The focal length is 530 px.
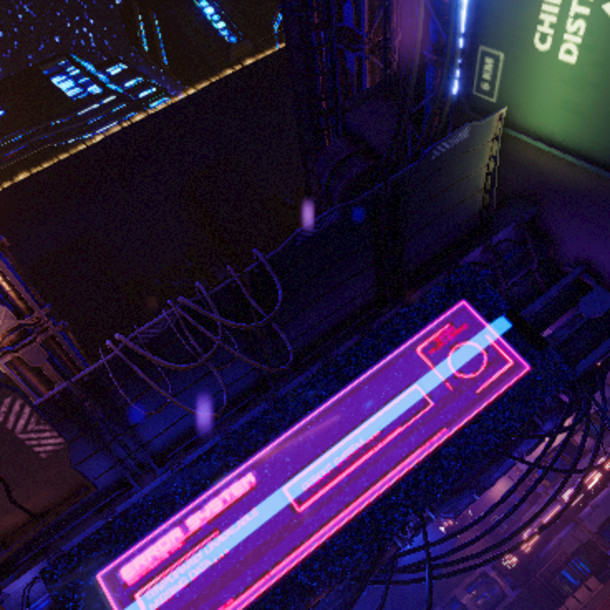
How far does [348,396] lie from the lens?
1442cm

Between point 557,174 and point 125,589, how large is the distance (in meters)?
16.6

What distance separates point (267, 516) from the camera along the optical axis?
13.0m

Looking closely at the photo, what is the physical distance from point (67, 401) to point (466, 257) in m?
12.3

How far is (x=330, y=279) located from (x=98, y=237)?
218 feet

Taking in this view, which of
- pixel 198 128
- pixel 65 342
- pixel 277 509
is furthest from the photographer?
pixel 198 128

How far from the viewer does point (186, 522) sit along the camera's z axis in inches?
501

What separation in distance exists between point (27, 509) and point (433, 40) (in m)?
17.9

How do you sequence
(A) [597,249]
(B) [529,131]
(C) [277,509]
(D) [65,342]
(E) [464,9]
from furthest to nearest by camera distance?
1. (D) [65,342]
2. (A) [597,249]
3. (B) [529,131]
4. (E) [464,9]
5. (C) [277,509]

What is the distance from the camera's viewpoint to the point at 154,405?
12442 millimetres

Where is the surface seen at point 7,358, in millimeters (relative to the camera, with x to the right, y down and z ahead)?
(-10896, 1959, 18553)

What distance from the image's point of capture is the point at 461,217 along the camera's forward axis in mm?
16385

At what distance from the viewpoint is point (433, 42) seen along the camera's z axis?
1807cm

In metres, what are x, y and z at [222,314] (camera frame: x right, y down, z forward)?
(-1.93, 0.20, 12.08)

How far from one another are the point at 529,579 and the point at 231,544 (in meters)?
30.3

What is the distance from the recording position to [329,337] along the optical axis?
15.2 m

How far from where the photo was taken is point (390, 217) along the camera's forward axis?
14062 millimetres

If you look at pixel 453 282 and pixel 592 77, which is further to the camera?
pixel 453 282

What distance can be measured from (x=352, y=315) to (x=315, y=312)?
1.54 m

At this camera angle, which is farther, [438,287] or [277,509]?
[438,287]

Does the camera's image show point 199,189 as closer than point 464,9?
No

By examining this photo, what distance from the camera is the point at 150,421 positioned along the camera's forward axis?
12.7m

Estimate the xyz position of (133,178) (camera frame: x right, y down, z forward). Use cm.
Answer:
(-2412, -1772, 7210)
